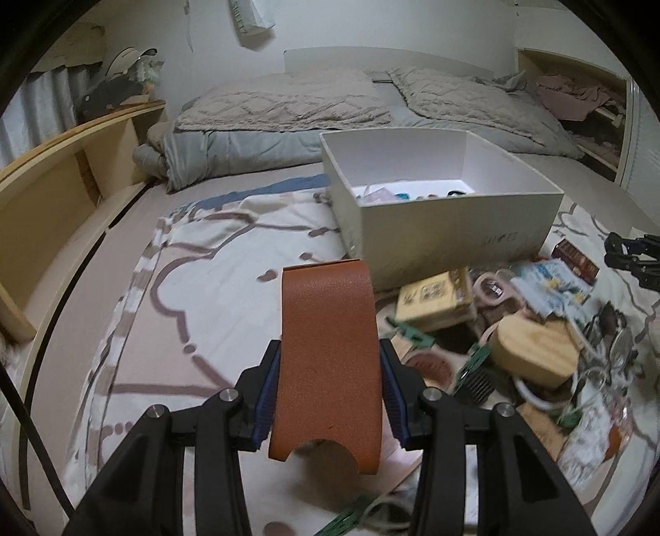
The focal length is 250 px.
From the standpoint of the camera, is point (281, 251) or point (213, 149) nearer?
point (281, 251)

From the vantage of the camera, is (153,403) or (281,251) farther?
(281,251)

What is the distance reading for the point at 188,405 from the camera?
17.7 centimetres

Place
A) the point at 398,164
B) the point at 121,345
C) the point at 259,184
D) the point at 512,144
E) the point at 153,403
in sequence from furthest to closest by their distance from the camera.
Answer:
the point at 512,144 > the point at 259,184 > the point at 398,164 > the point at 121,345 > the point at 153,403

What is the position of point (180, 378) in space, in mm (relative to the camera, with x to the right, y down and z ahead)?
(-138, 90, 196)

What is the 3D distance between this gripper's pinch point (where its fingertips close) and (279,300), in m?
0.159

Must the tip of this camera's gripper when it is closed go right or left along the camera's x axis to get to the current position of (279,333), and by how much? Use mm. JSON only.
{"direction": "left", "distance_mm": 47}

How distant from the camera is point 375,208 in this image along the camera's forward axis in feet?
0.663

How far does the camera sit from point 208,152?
577mm

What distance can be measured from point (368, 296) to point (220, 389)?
165 mm

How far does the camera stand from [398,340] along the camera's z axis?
0.621 feet

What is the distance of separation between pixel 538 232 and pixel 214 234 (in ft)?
1.594

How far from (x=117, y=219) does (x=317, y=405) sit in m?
0.767

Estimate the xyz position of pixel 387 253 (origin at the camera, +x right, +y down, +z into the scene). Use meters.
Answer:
(0.059, -0.028, 0.242)

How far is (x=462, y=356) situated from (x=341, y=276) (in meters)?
0.168

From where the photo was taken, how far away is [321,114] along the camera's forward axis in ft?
2.092

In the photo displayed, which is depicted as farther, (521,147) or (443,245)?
(521,147)

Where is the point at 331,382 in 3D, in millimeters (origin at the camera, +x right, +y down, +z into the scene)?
(1, 39, 93)

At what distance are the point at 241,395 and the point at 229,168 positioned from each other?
70.0 cm

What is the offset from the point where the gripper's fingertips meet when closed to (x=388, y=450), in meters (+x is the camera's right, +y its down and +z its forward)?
(0.041, 0.078, 0.009)

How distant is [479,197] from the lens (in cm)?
20.3

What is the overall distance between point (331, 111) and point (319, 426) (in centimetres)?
79.5

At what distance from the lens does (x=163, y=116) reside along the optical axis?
783 millimetres

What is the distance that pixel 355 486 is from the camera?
132 millimetres

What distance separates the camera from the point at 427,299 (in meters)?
0.216

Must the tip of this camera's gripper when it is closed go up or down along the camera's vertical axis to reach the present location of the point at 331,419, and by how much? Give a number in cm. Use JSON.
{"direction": "down", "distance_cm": 1.7}

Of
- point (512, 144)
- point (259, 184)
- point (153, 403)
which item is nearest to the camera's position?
point (153, 403)
